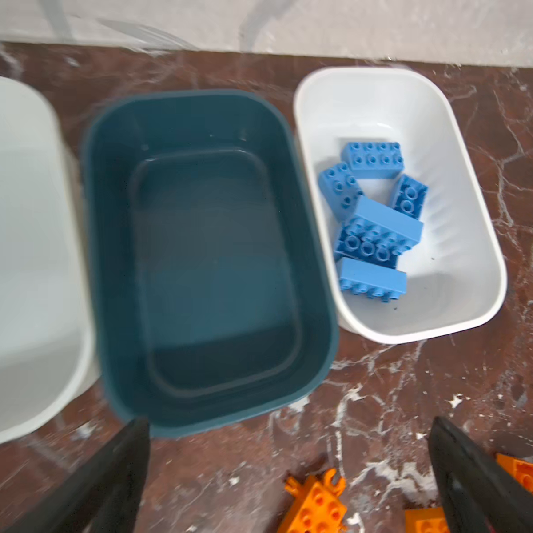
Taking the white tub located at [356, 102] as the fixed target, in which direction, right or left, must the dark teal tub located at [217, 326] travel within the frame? right
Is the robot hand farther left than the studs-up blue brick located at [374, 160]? Yes
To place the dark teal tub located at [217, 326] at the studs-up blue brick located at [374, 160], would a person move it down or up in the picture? up
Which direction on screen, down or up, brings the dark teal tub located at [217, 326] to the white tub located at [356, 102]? up
